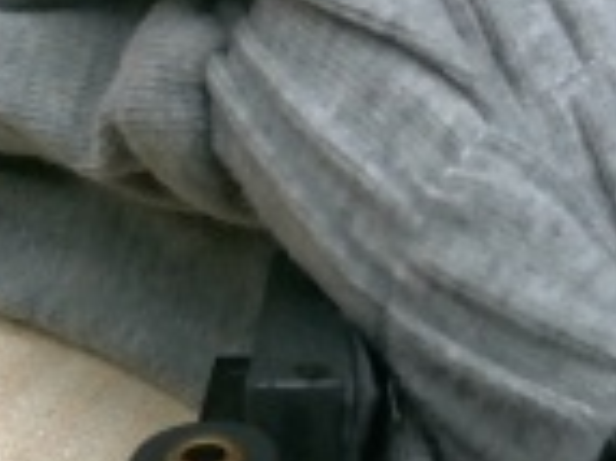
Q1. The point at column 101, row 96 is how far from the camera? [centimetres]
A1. 9.0 cm, roughly.

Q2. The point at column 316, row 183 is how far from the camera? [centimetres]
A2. 8.1 cm, roughly.

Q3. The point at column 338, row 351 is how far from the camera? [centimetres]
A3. 7.9 cm, roughly.

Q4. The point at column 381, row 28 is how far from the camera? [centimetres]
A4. 8.1 cm, roughly.

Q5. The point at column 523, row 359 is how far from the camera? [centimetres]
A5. 7.6 cm, roughly.

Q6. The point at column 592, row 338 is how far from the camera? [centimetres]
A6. 7.4 cm, roughly.

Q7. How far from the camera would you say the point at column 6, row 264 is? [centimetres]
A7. 9.3 cm from the camera.

